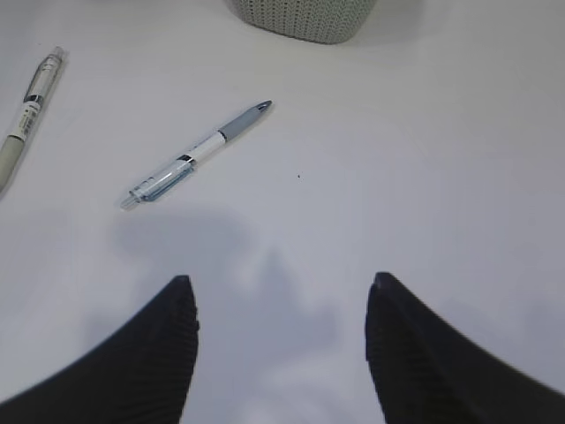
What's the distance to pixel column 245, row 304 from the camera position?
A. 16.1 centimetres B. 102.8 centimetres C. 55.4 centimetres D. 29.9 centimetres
D
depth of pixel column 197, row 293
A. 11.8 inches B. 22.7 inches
A
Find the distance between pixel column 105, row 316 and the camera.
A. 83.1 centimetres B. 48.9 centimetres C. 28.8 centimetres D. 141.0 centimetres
C
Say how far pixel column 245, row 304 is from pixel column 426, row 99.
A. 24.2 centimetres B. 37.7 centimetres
A
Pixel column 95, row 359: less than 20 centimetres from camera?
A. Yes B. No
A
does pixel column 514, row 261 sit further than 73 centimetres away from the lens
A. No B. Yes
A
